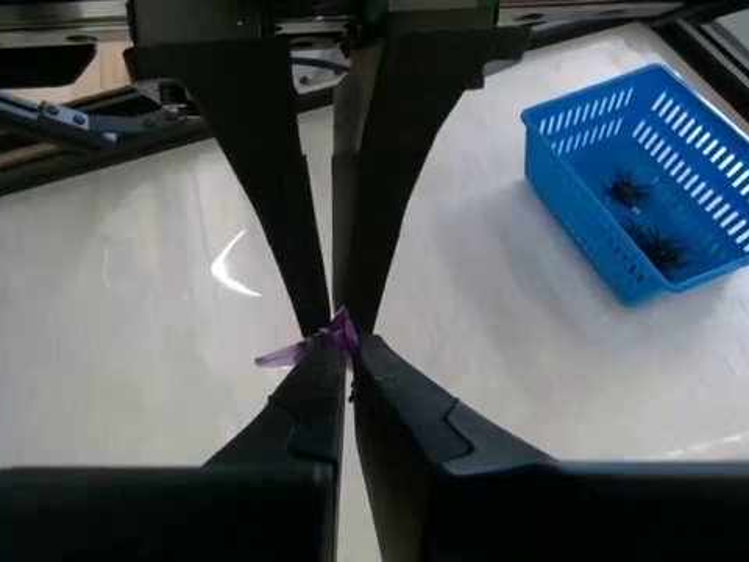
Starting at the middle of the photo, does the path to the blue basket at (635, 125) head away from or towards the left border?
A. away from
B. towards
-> A
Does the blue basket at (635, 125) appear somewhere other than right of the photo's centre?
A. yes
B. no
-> B
